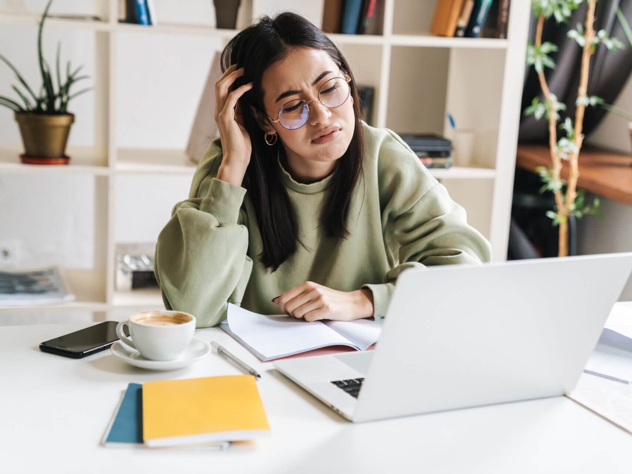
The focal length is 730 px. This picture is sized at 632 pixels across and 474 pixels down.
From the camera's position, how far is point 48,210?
9.31 ft

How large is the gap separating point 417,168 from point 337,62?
284 mm

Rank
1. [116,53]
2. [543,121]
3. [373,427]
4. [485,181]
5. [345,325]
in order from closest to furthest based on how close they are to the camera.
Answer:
[373,427] → [345,325] → [116,53] → [485,181] → [543,121]

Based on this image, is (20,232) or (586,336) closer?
(586,336)

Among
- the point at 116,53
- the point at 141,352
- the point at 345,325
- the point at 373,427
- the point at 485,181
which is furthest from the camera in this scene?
the point at 485,181

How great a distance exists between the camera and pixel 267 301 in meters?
1.51

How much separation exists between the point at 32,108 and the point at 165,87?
0.59m

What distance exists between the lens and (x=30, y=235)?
2.82 metres

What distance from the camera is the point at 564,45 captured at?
2884mm

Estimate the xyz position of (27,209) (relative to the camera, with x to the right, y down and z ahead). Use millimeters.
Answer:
(-1107, -105, 2809)

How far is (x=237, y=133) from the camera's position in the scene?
56.8 inches

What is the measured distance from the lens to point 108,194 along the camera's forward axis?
226 centimetres

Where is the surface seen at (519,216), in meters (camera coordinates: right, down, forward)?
(0.89, -0.09, 3.15)

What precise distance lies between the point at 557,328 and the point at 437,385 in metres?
0.16

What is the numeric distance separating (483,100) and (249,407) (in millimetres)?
2000

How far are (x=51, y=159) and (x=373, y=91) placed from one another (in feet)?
3.44

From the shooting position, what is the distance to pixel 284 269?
153cm

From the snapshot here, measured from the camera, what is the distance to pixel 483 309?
2.60 ft

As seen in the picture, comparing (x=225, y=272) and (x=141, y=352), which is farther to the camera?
(x=225, y=272)

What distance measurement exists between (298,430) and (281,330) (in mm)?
344

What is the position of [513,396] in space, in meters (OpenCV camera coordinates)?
(0.25, 0.20, 0.90)

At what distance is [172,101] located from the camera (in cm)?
283

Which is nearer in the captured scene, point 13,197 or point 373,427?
point 373,427
